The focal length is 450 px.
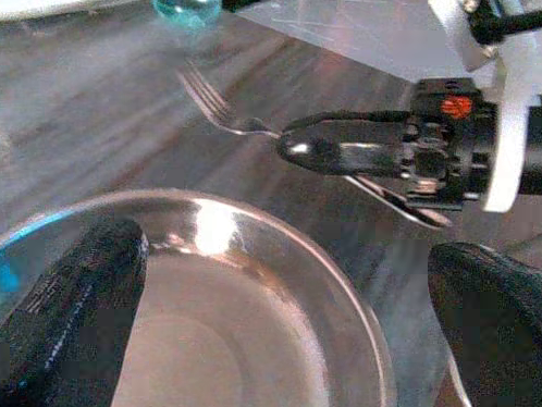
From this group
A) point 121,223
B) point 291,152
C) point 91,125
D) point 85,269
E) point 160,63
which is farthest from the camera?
point 160,63

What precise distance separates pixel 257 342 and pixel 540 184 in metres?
0.139

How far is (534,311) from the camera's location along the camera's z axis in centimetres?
7.0

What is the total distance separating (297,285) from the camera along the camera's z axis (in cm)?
19.9

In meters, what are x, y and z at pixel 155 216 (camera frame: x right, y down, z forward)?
(-0.053, 0.006, 0.202)

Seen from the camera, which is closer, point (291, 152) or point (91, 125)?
point (291, 152)

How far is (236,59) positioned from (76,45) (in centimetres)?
13.8

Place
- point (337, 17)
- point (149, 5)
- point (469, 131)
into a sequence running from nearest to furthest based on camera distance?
point (469, 131), point (149, 5), point (337, 17)

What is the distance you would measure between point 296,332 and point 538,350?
0.434 feet

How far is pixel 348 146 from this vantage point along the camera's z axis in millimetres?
226

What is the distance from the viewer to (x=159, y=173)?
0.268 meters

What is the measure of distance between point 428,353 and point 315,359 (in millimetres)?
61

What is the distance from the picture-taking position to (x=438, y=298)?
9.9 centimetres

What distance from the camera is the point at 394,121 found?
8.68 inches

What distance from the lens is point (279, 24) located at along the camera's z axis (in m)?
0.507

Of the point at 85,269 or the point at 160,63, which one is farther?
the point at 160,63

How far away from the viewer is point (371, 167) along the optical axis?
0.223 meters

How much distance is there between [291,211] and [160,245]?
0.088 metres

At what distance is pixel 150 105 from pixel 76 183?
10.0cm

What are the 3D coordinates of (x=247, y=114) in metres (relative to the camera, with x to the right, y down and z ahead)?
(-0.018, -0.067, 0.338)

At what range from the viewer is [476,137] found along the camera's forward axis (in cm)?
19.3

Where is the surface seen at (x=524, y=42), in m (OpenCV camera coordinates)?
(0.100, -0.064, 0.181)
